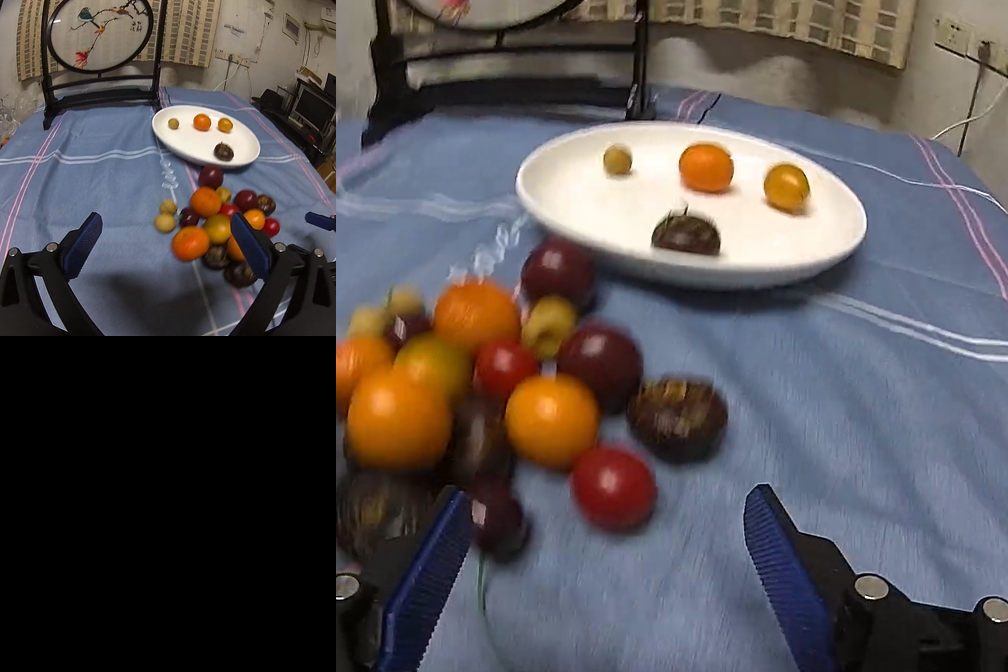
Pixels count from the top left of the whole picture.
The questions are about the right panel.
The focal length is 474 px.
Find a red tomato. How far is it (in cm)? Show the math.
Position in the image: (613, 486)
Edges: (580, 456), (646, 523)
Apparent size = √((646 - 580)² + (523 - 456)²) = 94 px
True size ≈ 3.3 cm
Depth = focal length · true size / apparent size = 474 · 3.3 / 94 = 16.6 cm
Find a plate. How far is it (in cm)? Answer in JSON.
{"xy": [575, 193], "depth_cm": 35.1}
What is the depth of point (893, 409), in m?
0.206
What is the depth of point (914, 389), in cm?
21.5
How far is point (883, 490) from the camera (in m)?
0.174
